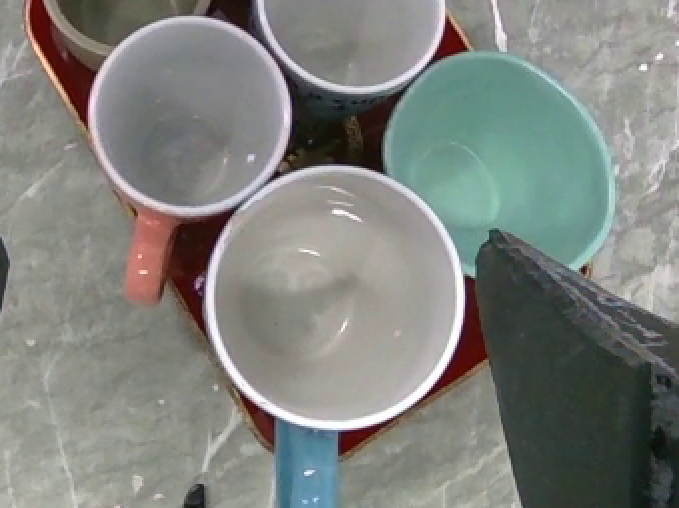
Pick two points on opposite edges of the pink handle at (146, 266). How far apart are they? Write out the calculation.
Physical size ≈ 3.3 cm
Opposite edges: (139, 305), (158, 213)
Size in pixels = √((158 − 139)² + (305 − 213)²) = 94 px
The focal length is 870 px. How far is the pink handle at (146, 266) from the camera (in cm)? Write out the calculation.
Distance = focal length × physical size ÷ size in pixels = 870 × 3.3 ÷ 94 = 30.5 cm
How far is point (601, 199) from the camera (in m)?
0.337
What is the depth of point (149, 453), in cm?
35.4
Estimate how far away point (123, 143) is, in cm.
31.8
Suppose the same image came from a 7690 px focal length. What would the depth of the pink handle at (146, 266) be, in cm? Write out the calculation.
Distance = focal length × physical size ÷ size in pixels = 7690 × 3.3 ÷ 94 = 270.0 cm
